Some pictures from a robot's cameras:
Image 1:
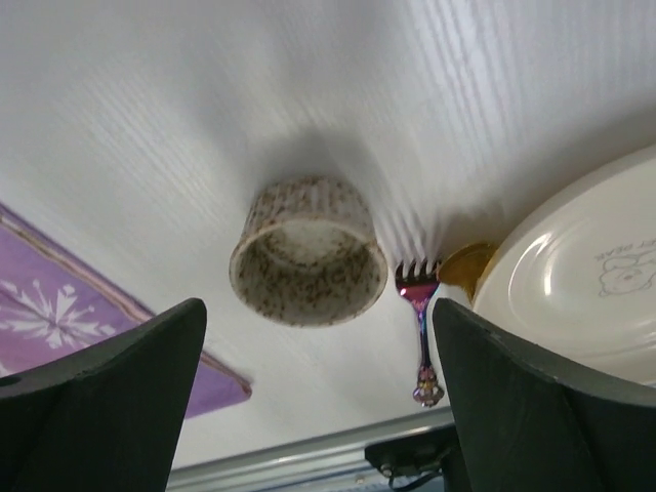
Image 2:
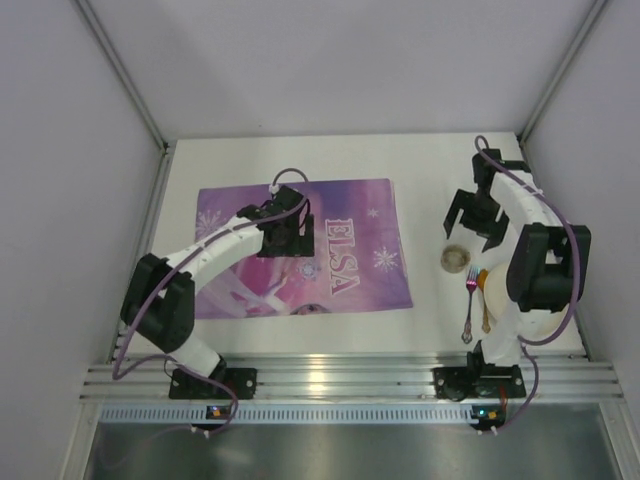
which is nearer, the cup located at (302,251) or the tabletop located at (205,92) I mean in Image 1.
The tabletop, it seems.
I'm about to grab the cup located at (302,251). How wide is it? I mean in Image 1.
Maybe 6.8 cm.
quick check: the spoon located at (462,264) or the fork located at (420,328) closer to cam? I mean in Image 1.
The spoon, I think.
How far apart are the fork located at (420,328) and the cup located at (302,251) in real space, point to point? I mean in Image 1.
I'd say 10.6 cm.
